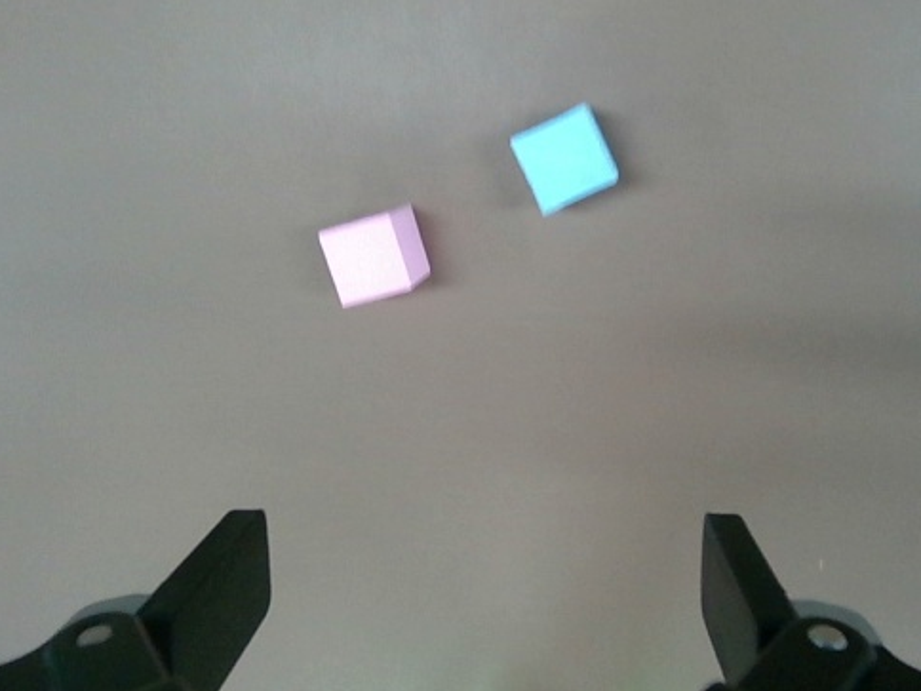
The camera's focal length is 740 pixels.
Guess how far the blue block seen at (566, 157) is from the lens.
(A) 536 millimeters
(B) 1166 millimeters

(A)

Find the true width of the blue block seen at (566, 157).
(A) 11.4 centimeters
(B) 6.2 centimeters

(B)

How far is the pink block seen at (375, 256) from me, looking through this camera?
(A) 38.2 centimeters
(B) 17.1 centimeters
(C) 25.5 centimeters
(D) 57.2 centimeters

(D)

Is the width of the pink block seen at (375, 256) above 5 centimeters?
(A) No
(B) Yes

(B)

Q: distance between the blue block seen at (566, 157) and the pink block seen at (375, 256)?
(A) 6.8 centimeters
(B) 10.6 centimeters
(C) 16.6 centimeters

(C)

